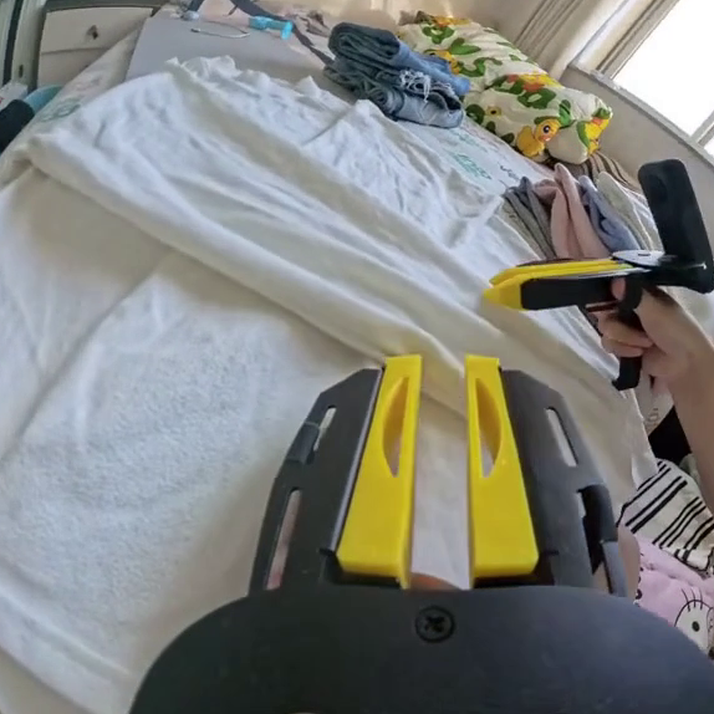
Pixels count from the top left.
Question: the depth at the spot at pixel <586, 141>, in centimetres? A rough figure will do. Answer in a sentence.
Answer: The distance between the lens and the spot at pixel <586, 141> is 126 centimetres.

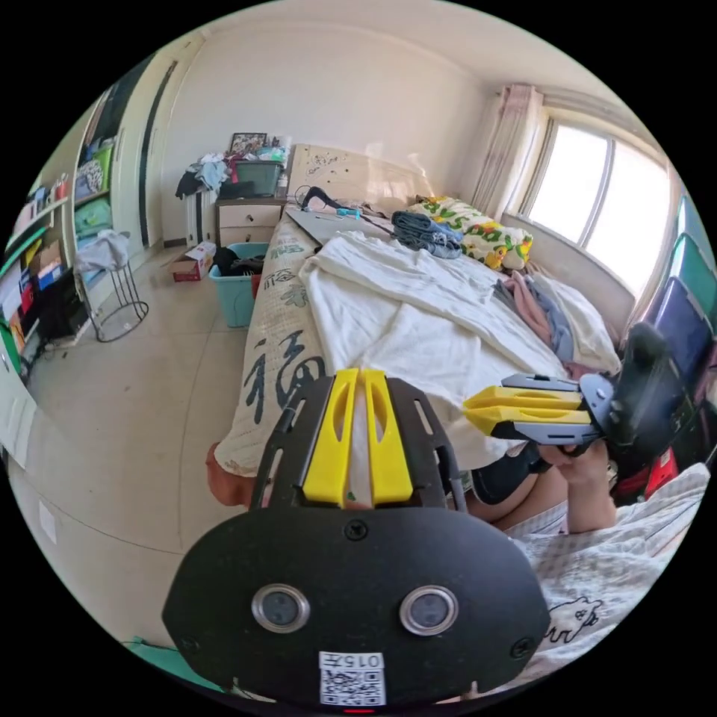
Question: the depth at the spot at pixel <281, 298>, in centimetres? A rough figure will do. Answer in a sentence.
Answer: The distance between the lens and the spot at pixel <281, 298> is 35 centimetres.

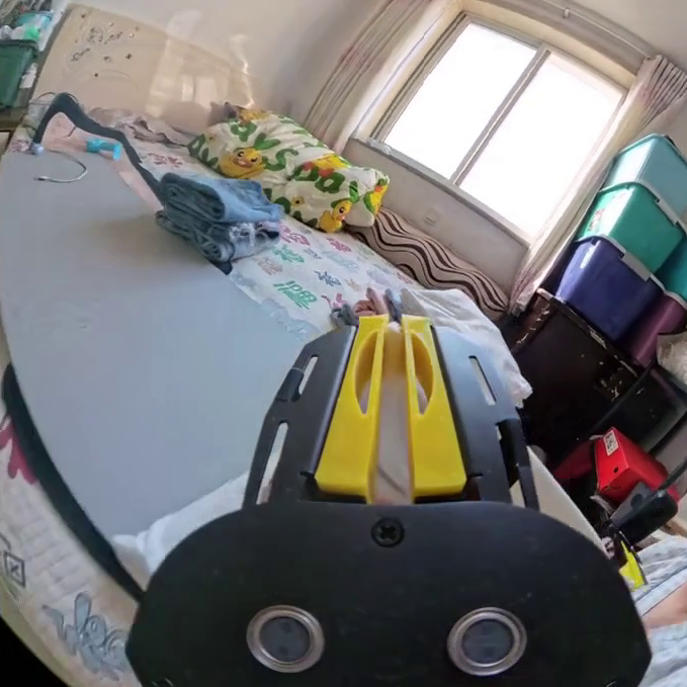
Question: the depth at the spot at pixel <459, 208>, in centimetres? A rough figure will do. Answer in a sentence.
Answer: The distance between the lens and the spot at pixel <459, 208> is 184 centimetres.

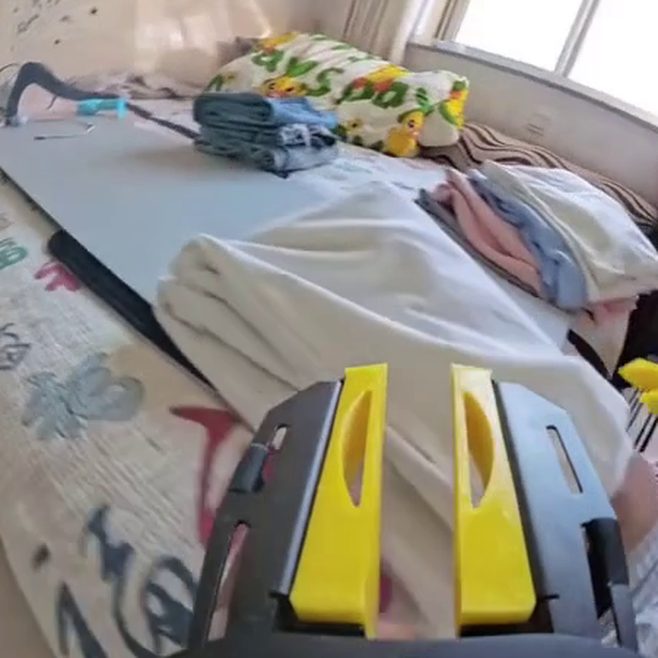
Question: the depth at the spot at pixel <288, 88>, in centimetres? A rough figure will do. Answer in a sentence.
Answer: The distance between the lens and the spot at pixel <288, 88> is 176 centimetres.

